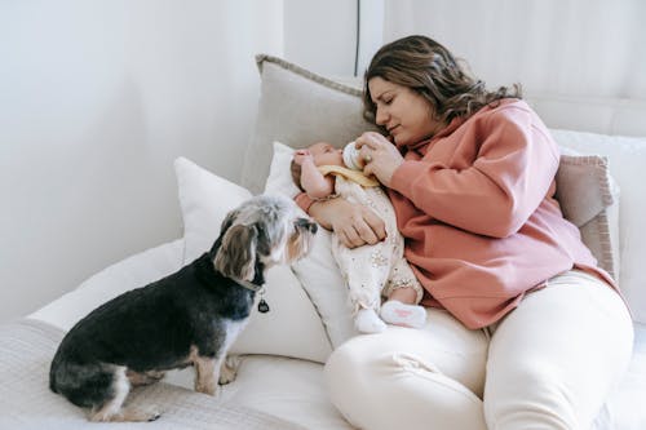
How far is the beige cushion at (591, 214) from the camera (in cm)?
152.1
